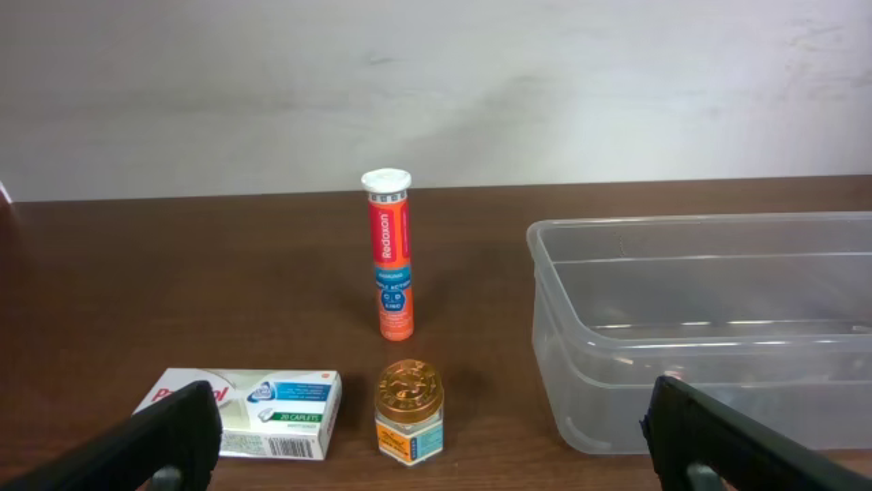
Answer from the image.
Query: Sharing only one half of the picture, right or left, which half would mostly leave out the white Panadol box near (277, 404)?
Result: Right.
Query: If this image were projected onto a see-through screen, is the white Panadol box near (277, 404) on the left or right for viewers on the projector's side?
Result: Left.
